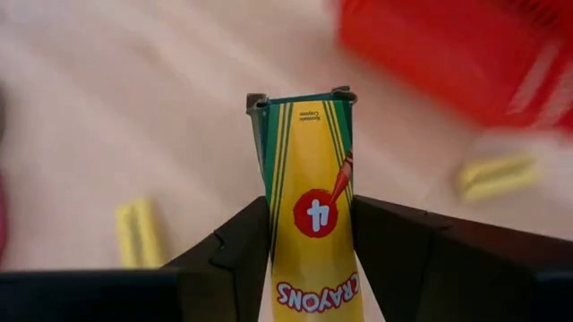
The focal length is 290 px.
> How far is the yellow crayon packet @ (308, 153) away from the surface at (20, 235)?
about 216 mm
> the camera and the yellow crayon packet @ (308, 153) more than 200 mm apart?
no
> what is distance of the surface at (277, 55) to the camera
about 211 mm
